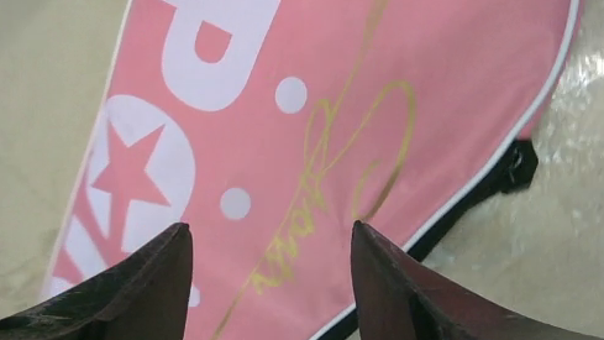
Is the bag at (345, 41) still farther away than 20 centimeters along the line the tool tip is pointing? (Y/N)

N

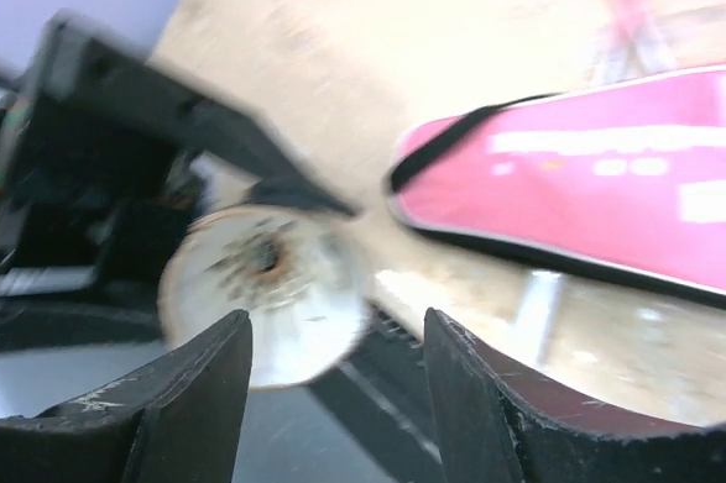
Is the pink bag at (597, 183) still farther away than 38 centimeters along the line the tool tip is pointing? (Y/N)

N

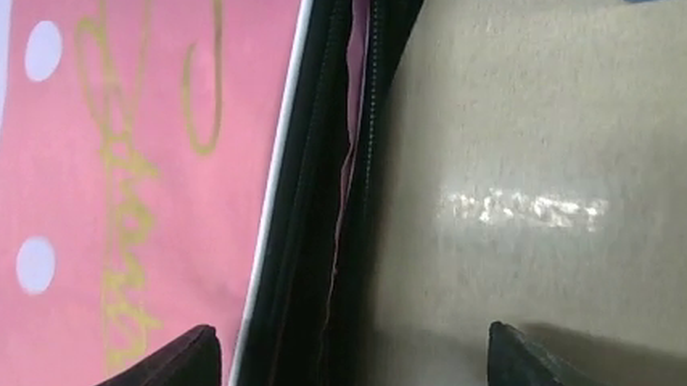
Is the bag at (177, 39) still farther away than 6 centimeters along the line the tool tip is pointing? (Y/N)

Y

